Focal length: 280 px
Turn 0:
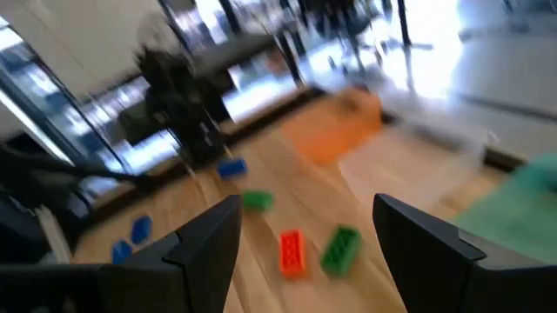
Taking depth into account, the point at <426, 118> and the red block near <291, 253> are 12.4 in apart.
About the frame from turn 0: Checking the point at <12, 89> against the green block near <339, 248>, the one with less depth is the green block near <339, 248>.
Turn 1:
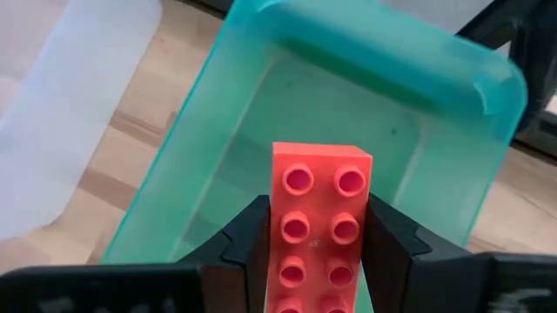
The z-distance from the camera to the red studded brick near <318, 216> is 3.5 in.
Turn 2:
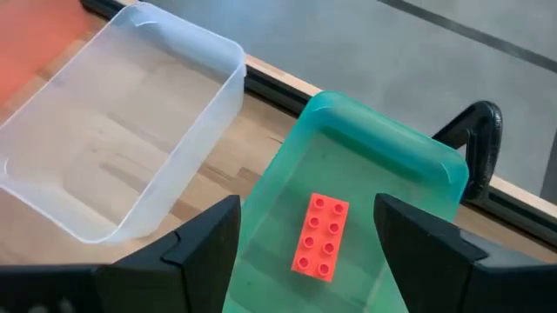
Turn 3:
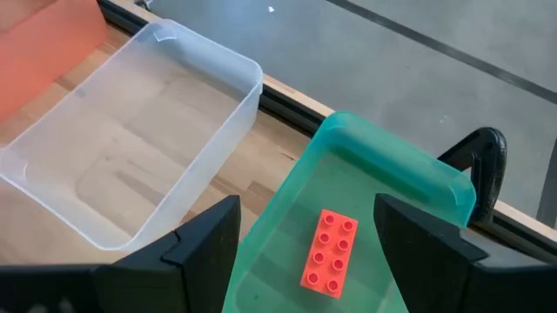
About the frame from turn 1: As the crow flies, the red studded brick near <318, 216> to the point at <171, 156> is 2.9 in.
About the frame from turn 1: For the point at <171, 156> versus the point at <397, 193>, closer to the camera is the point at <171, 156>.
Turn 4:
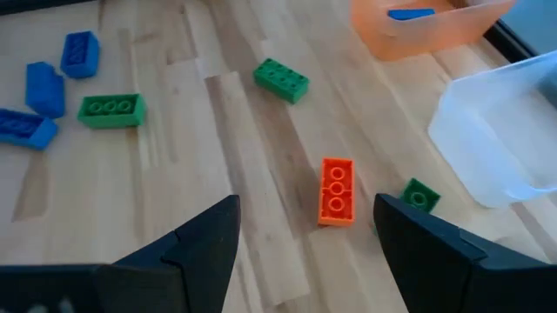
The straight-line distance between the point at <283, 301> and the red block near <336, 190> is 4.4 in.
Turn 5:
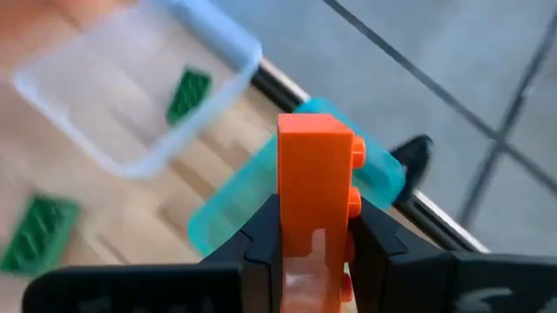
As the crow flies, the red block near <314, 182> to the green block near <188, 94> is 10.3 in.
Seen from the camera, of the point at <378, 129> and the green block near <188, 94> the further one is the point at <378, 129>.
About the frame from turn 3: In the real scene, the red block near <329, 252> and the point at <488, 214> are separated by 5.5 in, point to point.
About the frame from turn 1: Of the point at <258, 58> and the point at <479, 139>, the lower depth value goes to the point at <479, 139>.
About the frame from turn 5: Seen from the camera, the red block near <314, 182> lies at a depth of 3.1 in.
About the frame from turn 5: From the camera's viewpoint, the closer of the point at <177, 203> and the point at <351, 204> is the point at <351, 204>.
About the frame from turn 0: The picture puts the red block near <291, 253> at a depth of 15.5 in.
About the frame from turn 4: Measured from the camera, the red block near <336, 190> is 10.9 in away.
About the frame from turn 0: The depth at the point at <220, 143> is 29.1 in.
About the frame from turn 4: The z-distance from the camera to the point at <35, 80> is 12.6 in.
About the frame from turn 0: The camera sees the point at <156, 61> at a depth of 21.8 in.
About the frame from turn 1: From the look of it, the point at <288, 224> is 3.5 in from the camera.
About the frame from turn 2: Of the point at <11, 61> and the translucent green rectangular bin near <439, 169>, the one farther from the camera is the point at <11, 61>.
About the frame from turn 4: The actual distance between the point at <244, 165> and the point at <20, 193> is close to 9.0 in.
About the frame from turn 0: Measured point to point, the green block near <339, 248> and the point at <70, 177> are 27.5 in apart.
